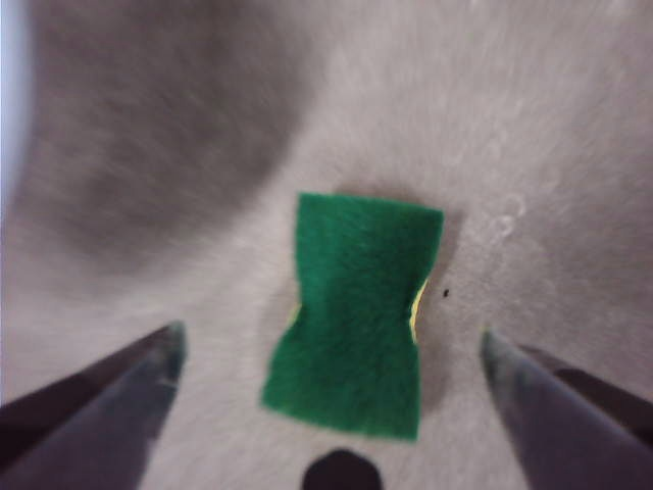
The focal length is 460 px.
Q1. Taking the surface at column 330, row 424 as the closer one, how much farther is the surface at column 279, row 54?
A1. The surface at column 279, row 54 is farther by 2.8 inches.

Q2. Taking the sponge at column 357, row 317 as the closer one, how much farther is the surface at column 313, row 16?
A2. The surface at column 313, row 16 is farther by 2.8 inches.

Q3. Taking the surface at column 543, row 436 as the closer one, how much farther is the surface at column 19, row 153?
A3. The surface at column 19, row 153 is farther by 6.2 inches.

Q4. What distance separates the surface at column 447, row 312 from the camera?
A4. It's roughly 9.0 inches from the lens.

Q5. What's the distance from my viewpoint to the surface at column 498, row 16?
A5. 10.2 inches or so.

